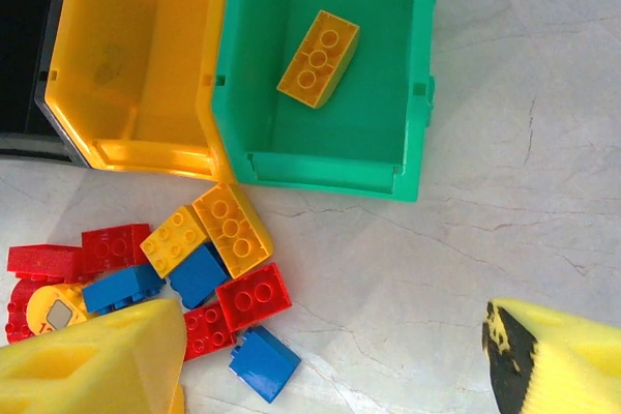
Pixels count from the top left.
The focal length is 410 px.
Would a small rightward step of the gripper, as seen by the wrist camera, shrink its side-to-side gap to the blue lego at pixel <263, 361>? no
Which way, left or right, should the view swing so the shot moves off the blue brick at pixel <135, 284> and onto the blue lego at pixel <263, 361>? right
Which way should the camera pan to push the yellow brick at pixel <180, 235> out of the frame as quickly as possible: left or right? right
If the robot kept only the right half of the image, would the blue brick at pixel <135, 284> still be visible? no
